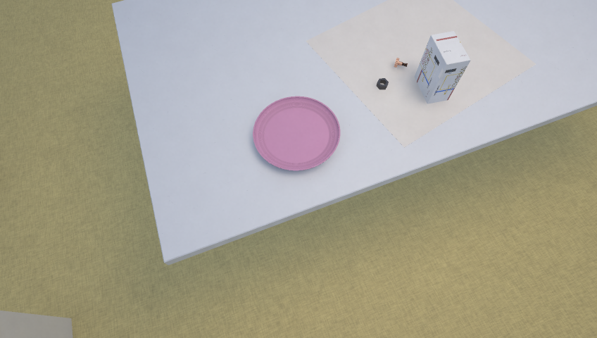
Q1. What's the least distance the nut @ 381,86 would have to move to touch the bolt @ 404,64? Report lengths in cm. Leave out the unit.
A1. 5.2

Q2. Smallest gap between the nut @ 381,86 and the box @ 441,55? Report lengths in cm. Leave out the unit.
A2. 7.5

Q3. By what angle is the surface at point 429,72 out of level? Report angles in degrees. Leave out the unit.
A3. 90

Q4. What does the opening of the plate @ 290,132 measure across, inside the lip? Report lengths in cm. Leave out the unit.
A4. 19.8

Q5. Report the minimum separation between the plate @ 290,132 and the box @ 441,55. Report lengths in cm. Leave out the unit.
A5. 23.1

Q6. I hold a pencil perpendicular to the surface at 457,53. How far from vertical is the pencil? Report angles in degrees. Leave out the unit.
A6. 0

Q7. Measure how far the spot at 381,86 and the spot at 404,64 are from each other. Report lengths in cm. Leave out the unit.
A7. 9.6

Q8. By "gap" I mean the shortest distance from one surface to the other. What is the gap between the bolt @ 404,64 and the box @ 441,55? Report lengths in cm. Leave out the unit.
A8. 3.1

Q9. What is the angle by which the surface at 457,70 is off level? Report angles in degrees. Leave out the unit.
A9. 90

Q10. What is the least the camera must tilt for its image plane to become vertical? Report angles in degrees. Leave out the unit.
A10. 63

